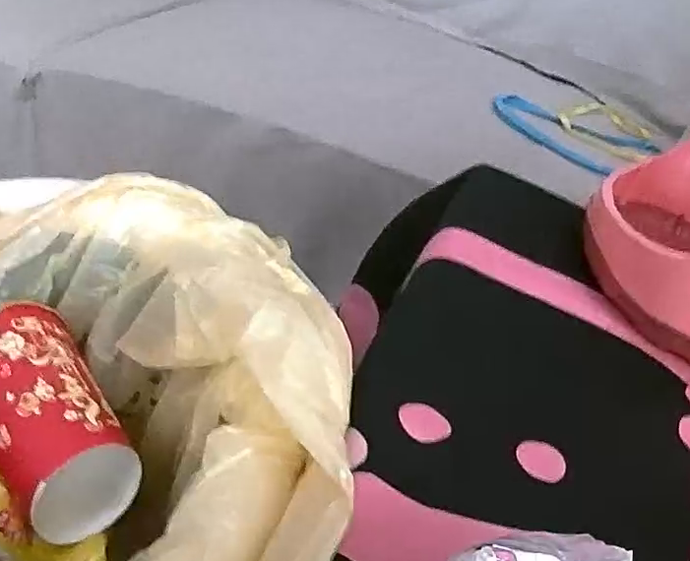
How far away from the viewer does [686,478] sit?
0.212 meters

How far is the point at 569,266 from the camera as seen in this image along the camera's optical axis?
1.040ft

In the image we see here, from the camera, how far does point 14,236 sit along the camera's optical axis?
230 millimetres

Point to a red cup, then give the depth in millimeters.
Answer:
(46, 423), 197 millimeters

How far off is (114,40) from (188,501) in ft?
2.470

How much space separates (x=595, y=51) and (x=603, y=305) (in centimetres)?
88.0

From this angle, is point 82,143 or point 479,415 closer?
point 479,415

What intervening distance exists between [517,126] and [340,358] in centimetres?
56.7

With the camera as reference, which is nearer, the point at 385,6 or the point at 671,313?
the point at 671,313

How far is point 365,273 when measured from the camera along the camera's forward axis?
1.616 ft

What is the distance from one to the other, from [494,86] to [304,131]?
0.352 metres

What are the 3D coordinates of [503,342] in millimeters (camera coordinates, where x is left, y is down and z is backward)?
(-67, 26, -250)

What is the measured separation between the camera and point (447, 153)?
23.93 inches

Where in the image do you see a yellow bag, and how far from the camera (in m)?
[2, 492], 0.193 m

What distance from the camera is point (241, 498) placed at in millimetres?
151

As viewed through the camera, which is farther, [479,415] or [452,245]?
[452,245]

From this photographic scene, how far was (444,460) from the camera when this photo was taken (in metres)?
0.192

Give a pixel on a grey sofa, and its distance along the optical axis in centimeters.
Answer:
[120,39], 73.8 centimeters

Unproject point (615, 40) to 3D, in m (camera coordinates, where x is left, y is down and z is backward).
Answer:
(-0.456, -0.470, -0.978)

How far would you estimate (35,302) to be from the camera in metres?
0.245
